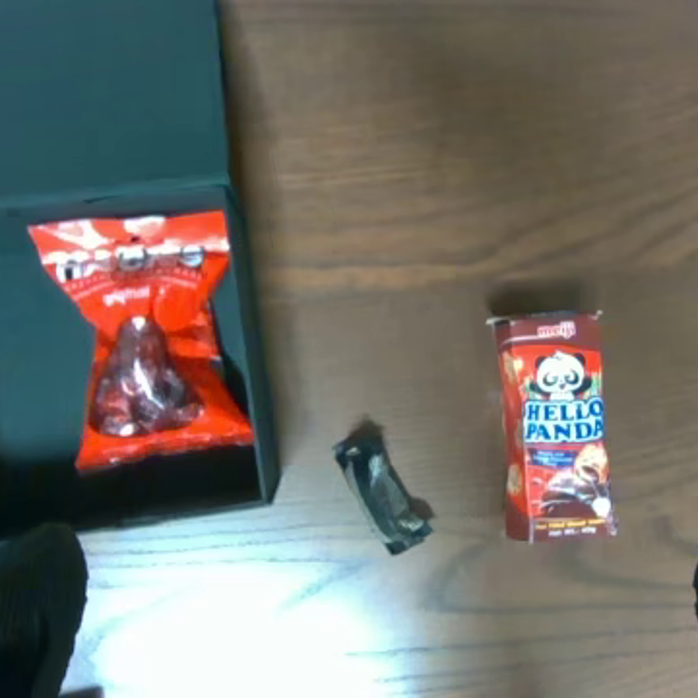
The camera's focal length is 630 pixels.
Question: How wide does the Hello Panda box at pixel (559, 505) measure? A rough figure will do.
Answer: About 0.06 meters

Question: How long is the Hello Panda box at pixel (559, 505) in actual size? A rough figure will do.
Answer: About 0.14 meters

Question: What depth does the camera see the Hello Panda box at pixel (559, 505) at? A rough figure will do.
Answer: About 0.39 meters

